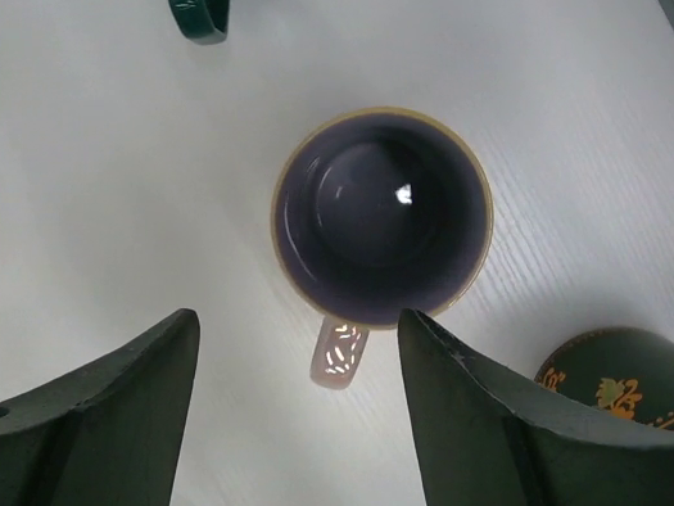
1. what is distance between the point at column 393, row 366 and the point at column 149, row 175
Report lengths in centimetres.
19.7 centimetres
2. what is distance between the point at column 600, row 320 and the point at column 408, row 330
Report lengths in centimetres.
22.6 centimetres
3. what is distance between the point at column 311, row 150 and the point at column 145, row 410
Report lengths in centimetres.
12.4 centimetres
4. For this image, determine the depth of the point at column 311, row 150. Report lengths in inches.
7.7 inches
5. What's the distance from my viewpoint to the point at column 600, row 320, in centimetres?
31.1 centimetres
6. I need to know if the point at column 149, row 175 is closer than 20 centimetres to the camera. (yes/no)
No
